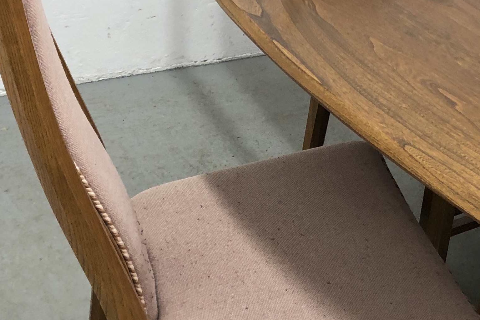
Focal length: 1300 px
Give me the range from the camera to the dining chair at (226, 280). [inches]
About 67.5 inches.
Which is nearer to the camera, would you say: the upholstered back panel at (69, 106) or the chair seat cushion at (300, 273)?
The upholstered back panel.
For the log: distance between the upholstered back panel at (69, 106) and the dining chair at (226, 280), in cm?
About 37.7 centimetres.
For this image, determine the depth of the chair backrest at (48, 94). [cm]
About 134.7 centimetres.
